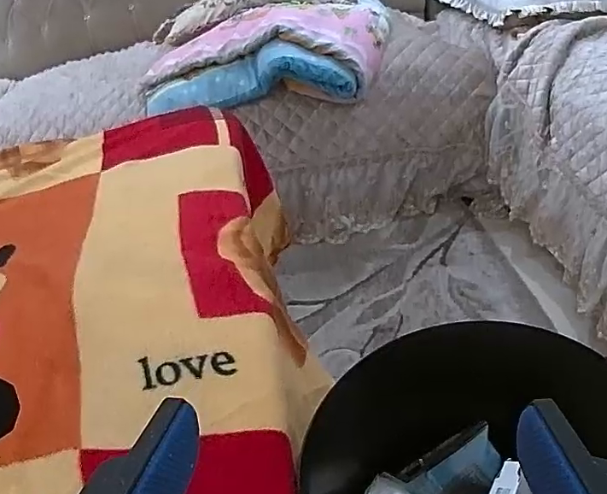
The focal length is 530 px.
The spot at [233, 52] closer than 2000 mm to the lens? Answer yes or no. yes
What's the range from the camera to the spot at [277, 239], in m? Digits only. 0.714
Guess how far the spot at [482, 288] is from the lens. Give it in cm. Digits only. 102.5
